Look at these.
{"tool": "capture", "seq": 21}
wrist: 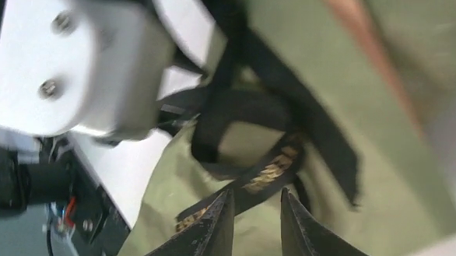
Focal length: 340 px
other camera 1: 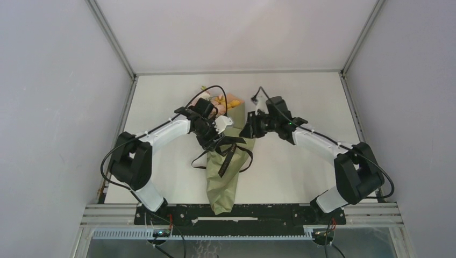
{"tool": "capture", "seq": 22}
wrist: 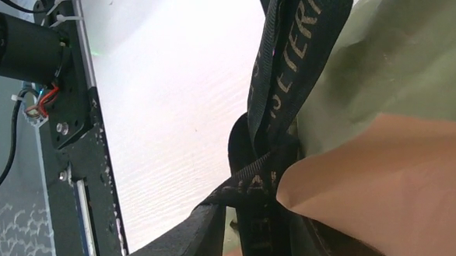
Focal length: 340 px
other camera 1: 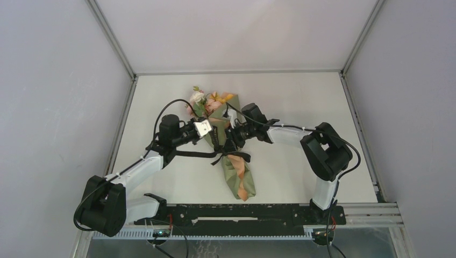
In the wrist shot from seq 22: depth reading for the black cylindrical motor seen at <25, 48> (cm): 33
